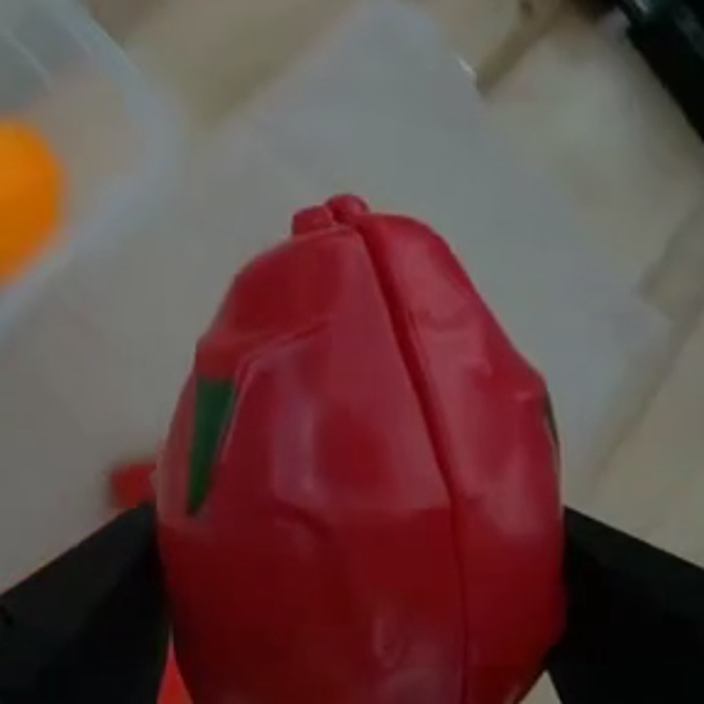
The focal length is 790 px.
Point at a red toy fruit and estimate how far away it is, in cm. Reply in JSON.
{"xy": [363, 492], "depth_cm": 7.4}
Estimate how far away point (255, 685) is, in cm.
8.2
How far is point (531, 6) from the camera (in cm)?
43.8
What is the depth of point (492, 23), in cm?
42.1
